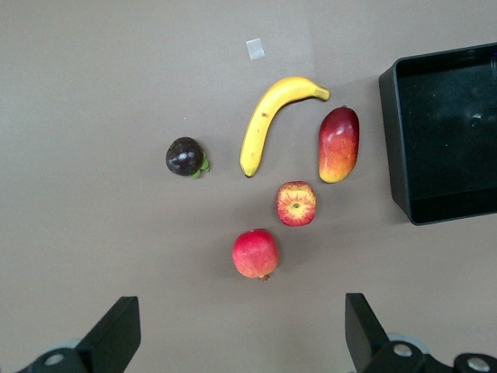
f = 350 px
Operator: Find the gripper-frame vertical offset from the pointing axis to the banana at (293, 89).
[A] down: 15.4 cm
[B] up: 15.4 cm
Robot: B
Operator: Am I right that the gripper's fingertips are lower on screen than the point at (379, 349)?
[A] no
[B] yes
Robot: A
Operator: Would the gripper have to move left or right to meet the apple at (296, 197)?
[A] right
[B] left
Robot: A
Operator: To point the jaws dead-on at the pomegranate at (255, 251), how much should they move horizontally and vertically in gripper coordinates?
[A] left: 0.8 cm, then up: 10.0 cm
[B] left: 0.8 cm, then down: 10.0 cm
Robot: B
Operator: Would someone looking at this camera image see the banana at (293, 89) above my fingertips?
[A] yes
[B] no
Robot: A
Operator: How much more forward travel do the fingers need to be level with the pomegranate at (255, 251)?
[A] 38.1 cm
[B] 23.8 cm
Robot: A
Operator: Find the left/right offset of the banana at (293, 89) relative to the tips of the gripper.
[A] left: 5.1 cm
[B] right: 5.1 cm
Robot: B
